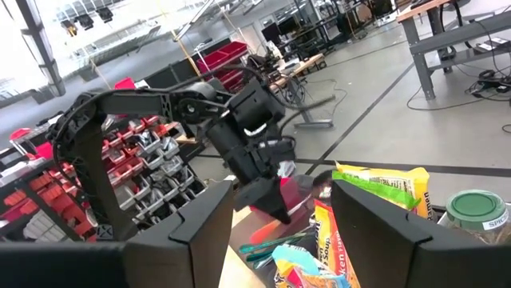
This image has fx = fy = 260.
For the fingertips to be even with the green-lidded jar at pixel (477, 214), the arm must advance ten centimetres.
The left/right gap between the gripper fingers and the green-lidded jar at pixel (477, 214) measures nineteen centimetres to the right.
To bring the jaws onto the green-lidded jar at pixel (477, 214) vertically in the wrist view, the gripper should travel nine centimetres down.
